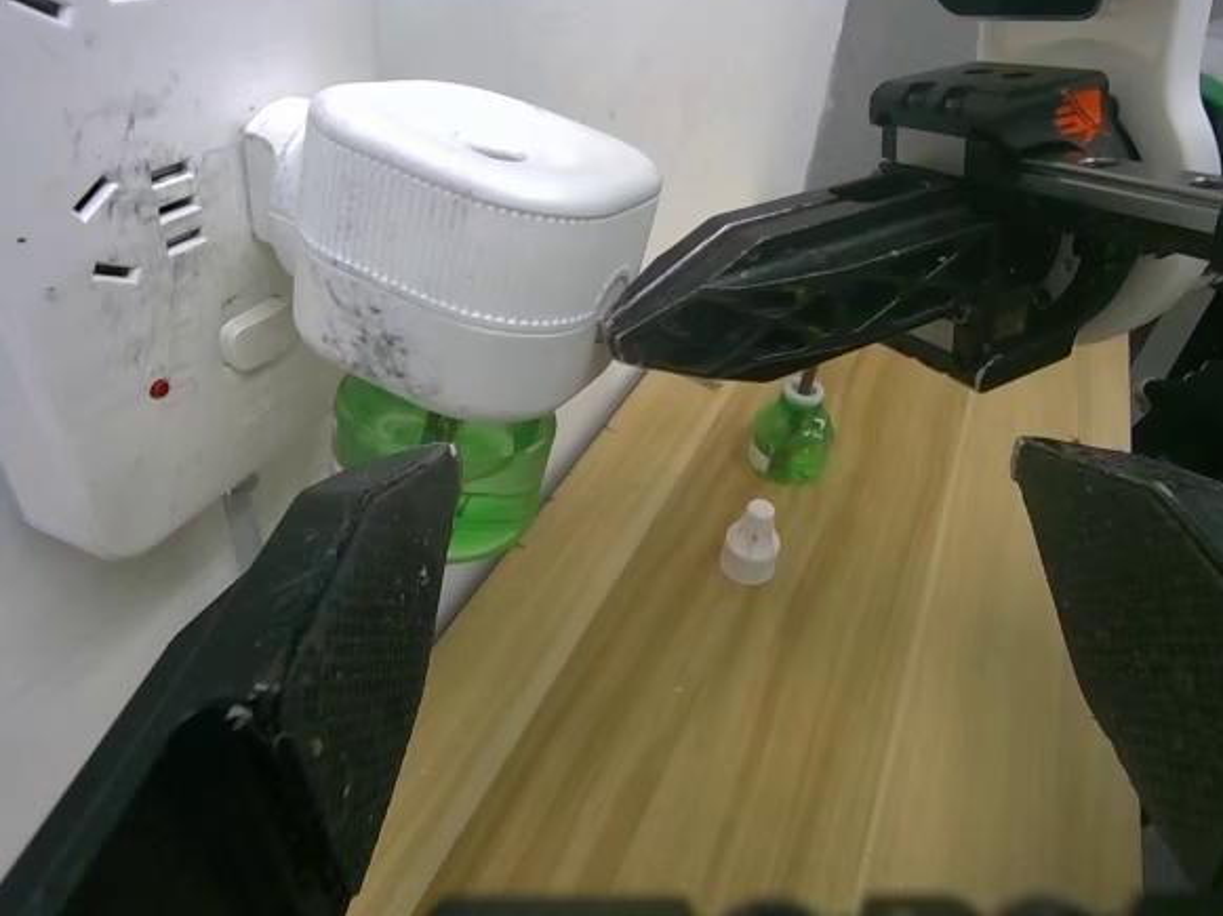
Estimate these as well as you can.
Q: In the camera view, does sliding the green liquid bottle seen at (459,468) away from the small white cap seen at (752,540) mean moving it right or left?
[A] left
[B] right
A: [A] left
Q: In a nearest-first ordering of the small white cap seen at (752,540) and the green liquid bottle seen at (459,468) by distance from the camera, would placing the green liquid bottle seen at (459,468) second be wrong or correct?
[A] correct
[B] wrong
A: [B] wrong
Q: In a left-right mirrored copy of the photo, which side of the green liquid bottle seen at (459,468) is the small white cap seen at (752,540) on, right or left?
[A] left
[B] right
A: [A] left
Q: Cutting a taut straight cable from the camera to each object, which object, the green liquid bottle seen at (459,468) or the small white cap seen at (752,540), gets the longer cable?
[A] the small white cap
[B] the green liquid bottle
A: [A] the small white cap
